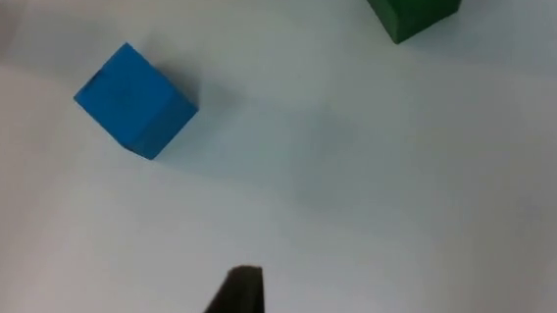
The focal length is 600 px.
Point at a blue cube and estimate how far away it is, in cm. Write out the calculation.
Position in the image: (129, 98)
Edge pixels: (99, 69), (172, 138)
Size in pixels = sqrt((172 - 99)^2 + (138 - 69)^2) = 100 px
Real size: about 6.5 cm
Depth = focal length * real size / size in pixels = 600 * 6.5 / 100 = 39.0 cm
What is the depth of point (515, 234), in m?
0.374
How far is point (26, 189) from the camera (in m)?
0.423
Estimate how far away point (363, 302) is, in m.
0.378
